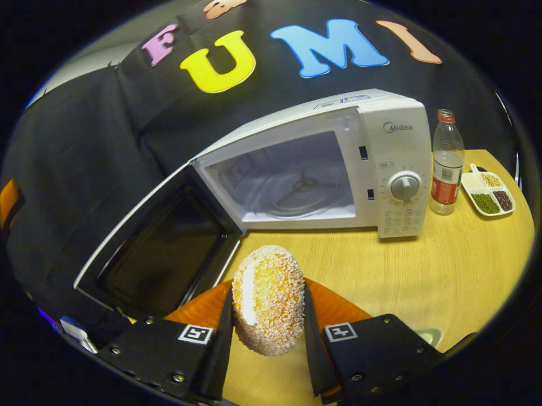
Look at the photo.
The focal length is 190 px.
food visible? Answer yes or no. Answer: yes
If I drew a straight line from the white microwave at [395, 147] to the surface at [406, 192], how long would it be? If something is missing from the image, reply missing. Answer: 7.0 centimetres
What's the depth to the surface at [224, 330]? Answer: 6.9 centimetres
